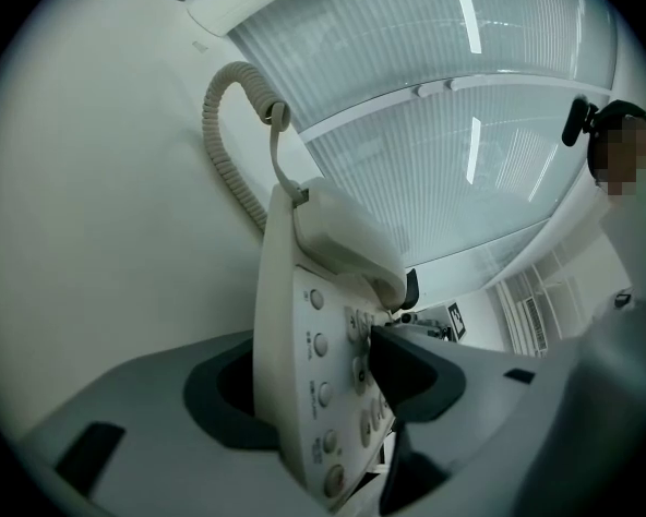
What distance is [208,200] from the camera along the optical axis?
120mm

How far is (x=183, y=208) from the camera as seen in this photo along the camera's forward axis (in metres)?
0.099

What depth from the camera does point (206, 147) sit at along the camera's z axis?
4.62 inches

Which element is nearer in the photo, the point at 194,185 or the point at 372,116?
the point at 194,185

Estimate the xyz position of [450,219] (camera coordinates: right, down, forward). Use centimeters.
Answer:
(63.0, -18.9, 67.7)

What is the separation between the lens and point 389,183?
51.9cm

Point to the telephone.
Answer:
(319,302)

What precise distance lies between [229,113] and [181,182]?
137mm

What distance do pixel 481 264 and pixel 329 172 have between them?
169.9 centimetres

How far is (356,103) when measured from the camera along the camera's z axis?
0.302 m

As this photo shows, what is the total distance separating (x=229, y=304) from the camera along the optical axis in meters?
0.119

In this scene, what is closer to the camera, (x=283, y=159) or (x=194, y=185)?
(x=194, y=185)

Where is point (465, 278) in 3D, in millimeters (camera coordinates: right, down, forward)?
(1613, 245, 1504)

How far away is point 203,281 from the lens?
104 millimetres

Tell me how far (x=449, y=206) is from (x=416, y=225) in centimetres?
17.5

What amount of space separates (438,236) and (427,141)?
590 millimetres

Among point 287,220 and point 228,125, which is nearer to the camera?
point 287,220

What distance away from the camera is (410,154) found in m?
0.418
